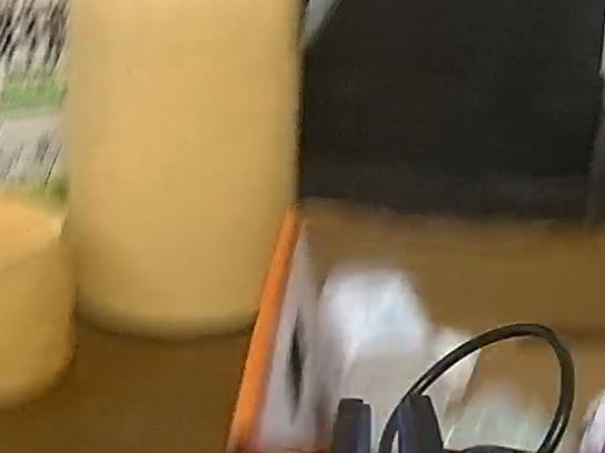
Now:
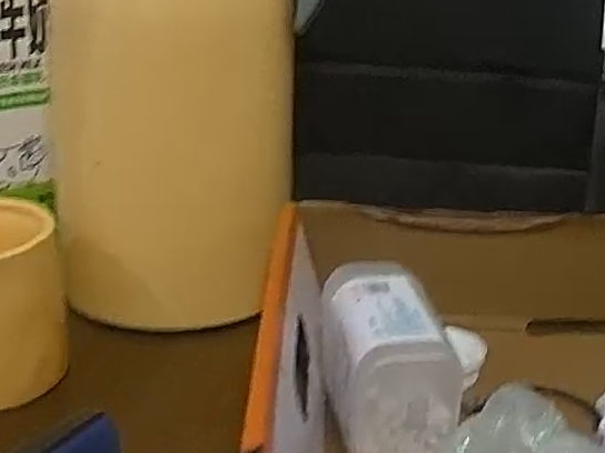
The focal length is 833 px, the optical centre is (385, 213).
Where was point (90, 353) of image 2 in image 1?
[95, 343]
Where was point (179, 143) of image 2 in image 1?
[188, 147]
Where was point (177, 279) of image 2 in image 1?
[182, 278]
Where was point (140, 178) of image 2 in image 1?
[149, 179]
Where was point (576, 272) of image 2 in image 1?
[570, 284]
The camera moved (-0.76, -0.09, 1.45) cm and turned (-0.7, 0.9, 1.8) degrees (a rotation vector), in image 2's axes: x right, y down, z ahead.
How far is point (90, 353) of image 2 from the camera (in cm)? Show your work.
Same point in image 1: (95, 343)
Lens distortion: too large to triangulate
Depth ≈ 41.6 cm
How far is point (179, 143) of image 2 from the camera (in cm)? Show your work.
Same point in image 1: (188, 147)
Lens distortion: small
Without the rotation = (188, 147) rotated by (0.7, -0.9, -1.8) degrees = (172, 143)
Parallax in x = 172 − 179 = -7 px, too small to triangulate
Depth ≈ 41.6 cm
